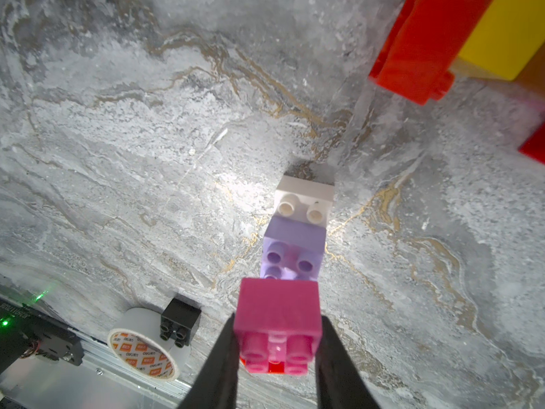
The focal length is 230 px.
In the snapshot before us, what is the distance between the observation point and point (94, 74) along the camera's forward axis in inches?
5.63

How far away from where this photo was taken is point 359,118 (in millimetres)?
115

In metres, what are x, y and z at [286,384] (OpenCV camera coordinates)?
(0.016, 0.184, 0.254)

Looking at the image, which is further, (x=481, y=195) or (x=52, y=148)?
(x=52, y=148)

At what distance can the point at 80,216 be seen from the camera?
0.697 feet

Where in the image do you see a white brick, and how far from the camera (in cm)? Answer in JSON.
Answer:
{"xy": [304, 198], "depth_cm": 12.6}

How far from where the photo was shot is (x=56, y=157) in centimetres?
18.5

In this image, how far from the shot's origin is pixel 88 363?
36.7 cm

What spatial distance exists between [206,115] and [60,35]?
3.82 inches

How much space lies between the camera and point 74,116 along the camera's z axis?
16.2 cm

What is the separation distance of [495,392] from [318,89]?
0.837 ft

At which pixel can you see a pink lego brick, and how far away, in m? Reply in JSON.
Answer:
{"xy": [277, 307], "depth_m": 0.084}

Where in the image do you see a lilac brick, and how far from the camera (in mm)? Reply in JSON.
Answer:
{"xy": [293, 248], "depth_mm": 119}

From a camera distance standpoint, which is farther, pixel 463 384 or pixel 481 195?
pixel 463 384

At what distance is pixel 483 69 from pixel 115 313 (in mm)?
370

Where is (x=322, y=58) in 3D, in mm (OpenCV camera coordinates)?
(24, -66, 108)

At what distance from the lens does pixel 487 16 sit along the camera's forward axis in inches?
2.55

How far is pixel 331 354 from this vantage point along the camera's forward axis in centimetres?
7.2

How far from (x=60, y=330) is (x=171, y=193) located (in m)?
0.331

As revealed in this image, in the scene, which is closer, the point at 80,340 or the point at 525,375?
the point at 525,375
